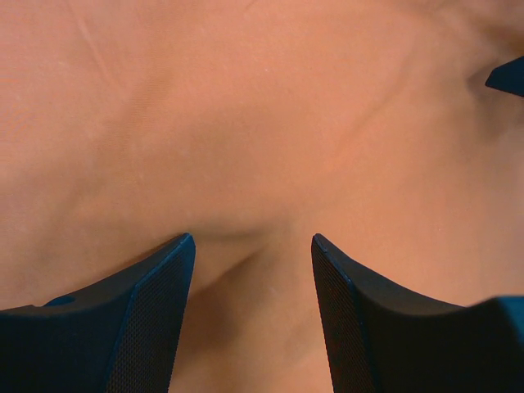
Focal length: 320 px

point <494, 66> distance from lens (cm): 27.7
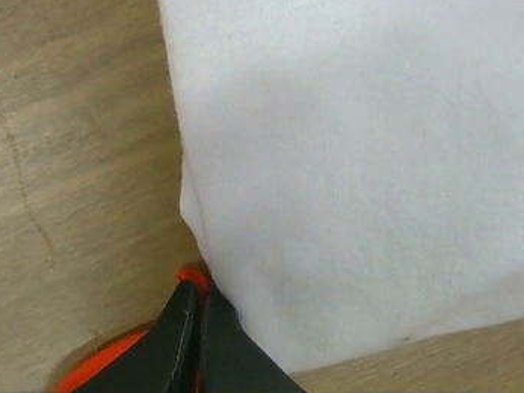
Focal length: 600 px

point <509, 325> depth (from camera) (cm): 16.6
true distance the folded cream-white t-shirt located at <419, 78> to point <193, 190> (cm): 6.0
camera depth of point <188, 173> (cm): 14.2
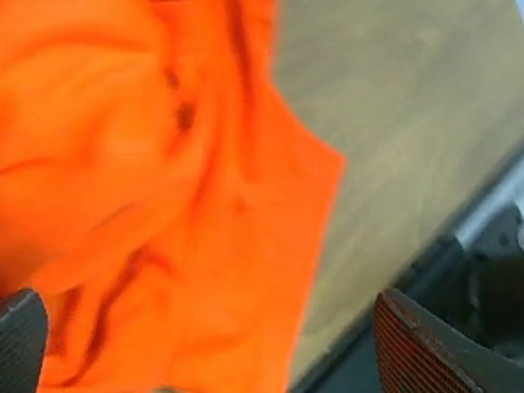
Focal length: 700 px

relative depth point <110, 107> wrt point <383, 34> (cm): -26.0
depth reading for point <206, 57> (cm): 26.5
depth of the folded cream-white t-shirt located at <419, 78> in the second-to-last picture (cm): 14.3
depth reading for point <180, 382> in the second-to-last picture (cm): 8.5
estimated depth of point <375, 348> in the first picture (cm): 6.4
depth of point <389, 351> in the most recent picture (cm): 14.1
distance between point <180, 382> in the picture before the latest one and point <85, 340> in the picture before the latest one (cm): 7.5
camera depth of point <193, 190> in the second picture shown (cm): 14.4
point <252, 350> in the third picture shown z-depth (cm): 32.2
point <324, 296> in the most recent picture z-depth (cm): 37.3
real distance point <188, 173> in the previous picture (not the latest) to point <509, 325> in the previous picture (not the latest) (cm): 9.8
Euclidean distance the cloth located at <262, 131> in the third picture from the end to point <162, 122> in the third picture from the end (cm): 5.2
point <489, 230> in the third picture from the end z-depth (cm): 26.1
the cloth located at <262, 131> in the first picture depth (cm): 17.4
